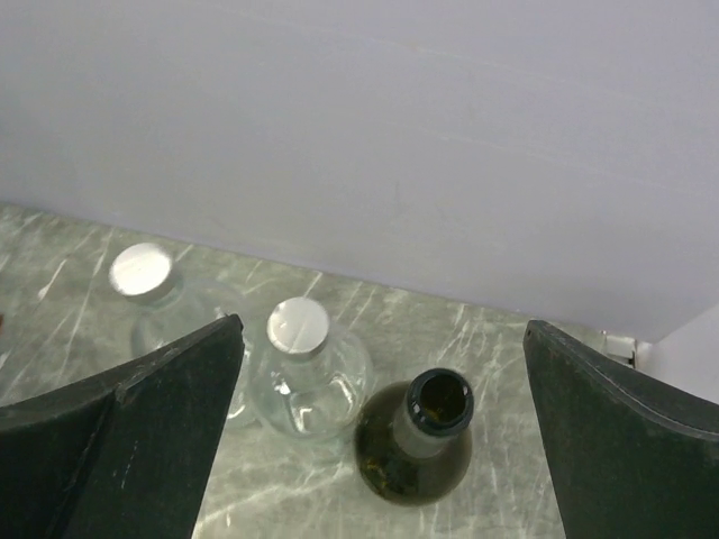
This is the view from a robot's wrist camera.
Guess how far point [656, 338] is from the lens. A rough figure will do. 0.51 metres
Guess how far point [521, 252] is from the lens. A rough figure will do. 0.44 metres
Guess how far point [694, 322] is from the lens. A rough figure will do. 0.46 metres
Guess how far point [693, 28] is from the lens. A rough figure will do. 0.23 metres
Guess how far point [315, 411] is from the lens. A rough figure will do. 0.35 metres
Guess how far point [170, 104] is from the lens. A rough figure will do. 0.38 metres
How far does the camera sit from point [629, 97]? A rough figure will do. 0.27 metres
